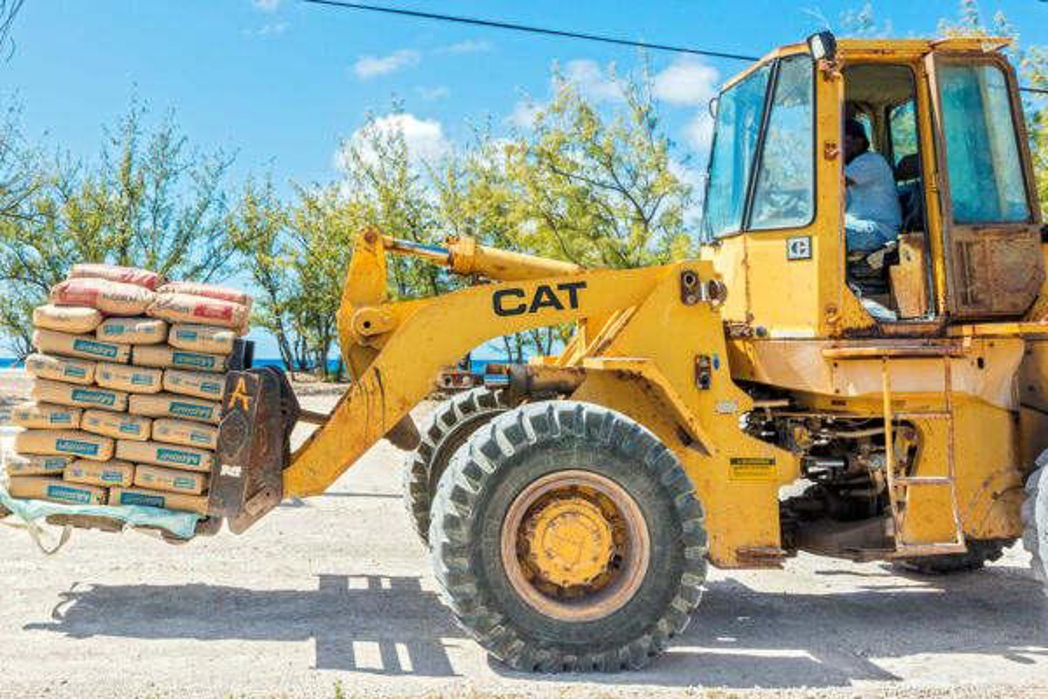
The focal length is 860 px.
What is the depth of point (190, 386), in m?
4.887
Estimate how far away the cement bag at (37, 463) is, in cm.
486.3
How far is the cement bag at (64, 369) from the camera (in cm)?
485.5
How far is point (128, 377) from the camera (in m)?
4.875
